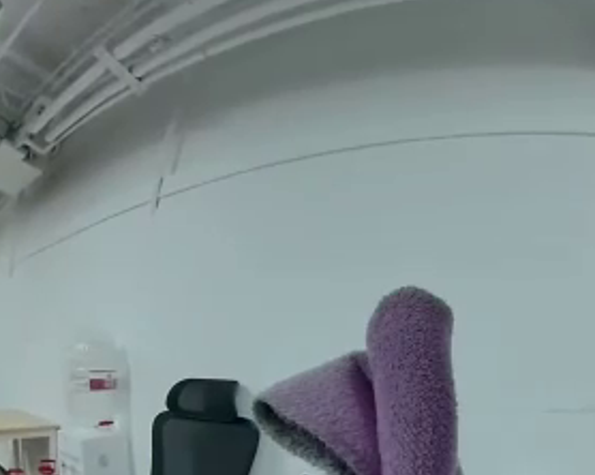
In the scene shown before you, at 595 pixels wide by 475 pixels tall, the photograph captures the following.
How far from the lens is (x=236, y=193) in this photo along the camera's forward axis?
1.77 metres

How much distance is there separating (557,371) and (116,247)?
8.247ft

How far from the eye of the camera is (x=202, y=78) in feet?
8.35

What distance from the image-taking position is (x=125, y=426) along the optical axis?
1563 mm

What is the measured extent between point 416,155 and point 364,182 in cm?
25.1

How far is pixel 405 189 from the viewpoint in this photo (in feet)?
4.31

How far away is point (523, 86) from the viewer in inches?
50.95

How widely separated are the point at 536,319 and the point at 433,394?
109.2 centimetres

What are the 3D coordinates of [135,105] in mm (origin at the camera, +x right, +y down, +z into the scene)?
(-1425, -1184, 2940)

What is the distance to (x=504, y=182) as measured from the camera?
1126 mm

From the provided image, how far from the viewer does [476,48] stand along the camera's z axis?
1.53m

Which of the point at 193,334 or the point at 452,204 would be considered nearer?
the point at 452,204

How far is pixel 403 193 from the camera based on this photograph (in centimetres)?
130.9

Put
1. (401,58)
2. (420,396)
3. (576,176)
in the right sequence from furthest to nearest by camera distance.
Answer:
1. (401,58)
2. (576,176)
3. (420,396)

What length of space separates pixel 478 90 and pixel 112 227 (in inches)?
92.49

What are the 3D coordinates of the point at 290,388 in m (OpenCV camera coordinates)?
(-0.004, 0.049, 0.101)

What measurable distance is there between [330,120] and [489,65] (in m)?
0.83

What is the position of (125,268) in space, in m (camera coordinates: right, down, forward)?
(-1.073, 0.143, 2.042)

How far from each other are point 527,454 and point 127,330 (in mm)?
2073

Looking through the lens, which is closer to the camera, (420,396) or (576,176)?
(420,396)

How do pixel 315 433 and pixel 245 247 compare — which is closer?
pixel 315 433

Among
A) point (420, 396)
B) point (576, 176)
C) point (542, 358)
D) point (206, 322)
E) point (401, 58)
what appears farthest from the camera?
point (401, 58)

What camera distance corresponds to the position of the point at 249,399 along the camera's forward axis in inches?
49.59
